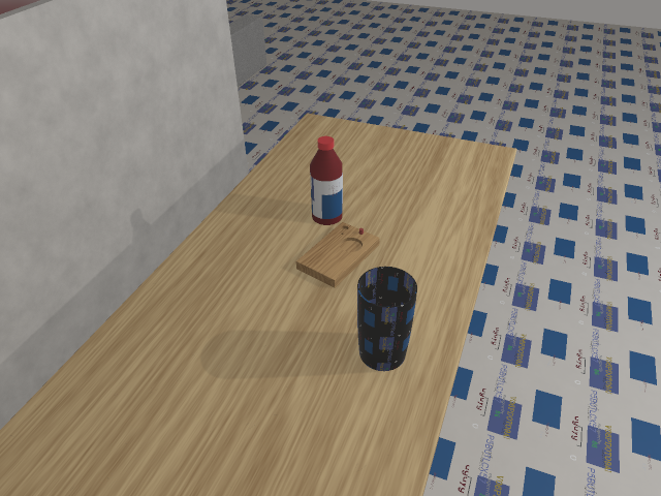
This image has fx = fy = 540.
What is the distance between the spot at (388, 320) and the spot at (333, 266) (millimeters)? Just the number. 248
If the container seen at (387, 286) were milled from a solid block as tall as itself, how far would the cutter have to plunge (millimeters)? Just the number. 135
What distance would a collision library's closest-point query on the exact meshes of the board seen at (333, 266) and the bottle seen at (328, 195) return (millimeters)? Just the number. 22
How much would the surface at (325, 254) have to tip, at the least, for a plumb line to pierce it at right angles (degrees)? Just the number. 0
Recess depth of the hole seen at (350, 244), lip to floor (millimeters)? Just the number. 7
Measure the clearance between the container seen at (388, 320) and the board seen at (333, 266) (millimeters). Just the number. 121
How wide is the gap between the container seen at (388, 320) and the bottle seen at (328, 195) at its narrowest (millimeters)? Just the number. 289
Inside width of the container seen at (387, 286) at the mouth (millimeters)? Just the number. 77
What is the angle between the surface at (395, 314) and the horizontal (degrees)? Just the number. 90
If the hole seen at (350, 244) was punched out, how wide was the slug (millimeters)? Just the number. 42
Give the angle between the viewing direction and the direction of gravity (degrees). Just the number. 50
